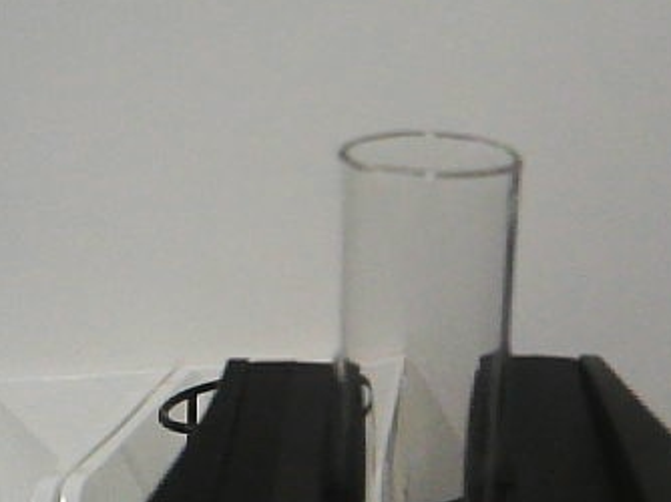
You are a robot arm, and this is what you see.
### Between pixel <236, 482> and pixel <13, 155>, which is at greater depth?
pixel <13, 155>

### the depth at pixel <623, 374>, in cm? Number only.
68.8

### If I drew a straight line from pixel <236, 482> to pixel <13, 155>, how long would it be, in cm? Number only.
68.3

